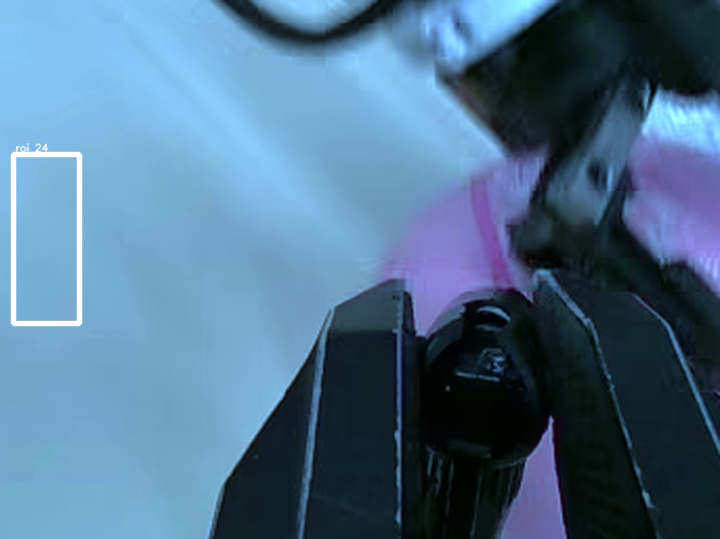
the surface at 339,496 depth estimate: 6.2 cm
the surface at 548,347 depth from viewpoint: 9.1 cm
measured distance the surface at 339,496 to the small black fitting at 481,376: 2.8 cm
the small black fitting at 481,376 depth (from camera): 8.5 cm
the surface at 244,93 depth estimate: 40.4 cm
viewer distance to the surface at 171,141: 36.4 cm
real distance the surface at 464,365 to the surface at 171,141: 30.1 cm
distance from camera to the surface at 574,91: 16.4 cm
